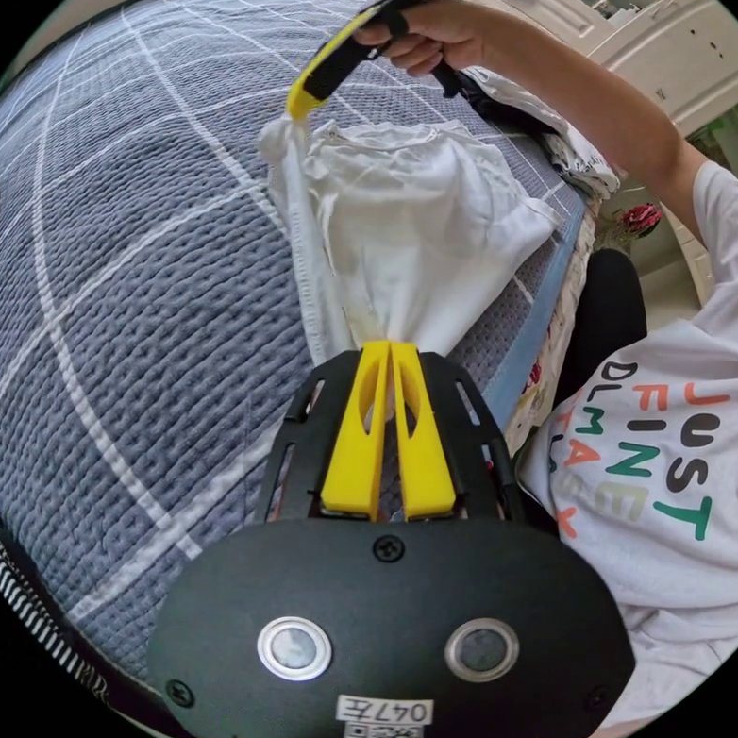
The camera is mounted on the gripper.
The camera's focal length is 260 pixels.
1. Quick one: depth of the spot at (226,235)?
14.3 centimetres.
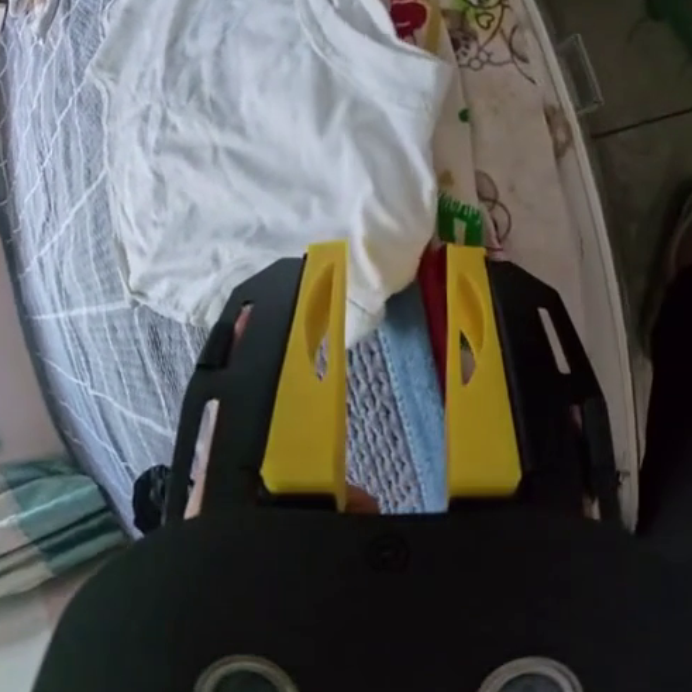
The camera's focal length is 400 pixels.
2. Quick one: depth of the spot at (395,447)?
22.6 centimetres.
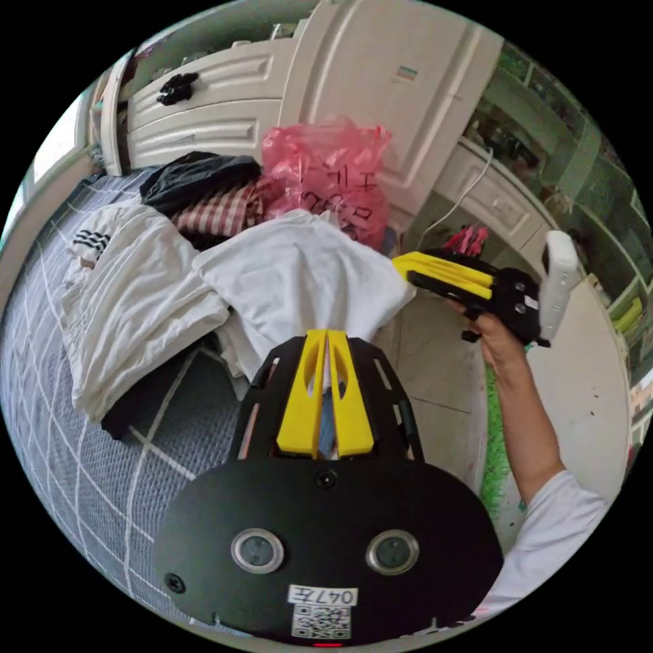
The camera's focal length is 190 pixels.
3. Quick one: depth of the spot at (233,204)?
27.9 centimetres.
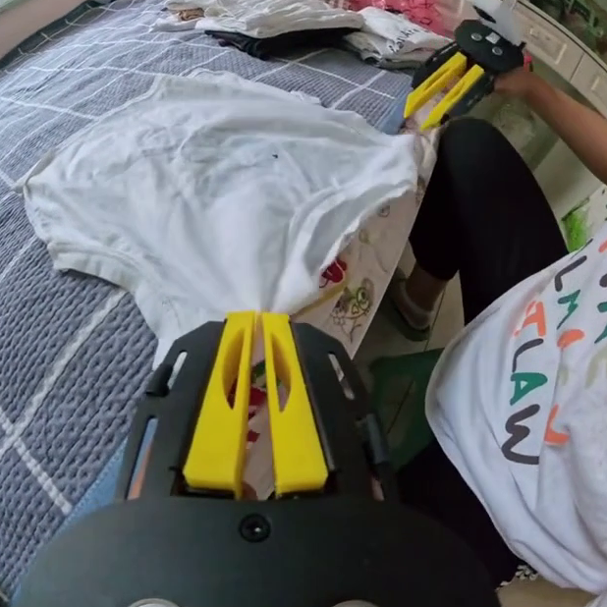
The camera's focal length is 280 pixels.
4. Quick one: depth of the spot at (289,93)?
35.0 centimetres.
